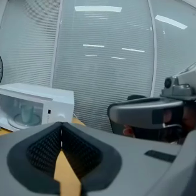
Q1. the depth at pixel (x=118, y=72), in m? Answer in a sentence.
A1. Pixel (x=118, y=72) has a depth from the camera of 0.983 metres.

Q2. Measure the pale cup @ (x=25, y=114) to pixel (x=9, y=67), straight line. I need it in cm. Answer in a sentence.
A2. Pixel (x=9, y=67) lies at a distance from the pale cup @ (x=25, y=114) of about 98.2 centimetres.

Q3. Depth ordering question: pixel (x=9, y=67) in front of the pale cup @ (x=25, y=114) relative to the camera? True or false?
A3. false

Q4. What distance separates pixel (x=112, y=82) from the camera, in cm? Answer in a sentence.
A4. In this image, the depth of pixel (x=112, y=82) is roughly 99.8 centimetres.

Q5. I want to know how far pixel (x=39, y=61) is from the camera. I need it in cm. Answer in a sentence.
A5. The depth of pixel (x=39, y=61) is 86.6 centimetres.

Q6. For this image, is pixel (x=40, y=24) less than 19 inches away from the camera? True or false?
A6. false

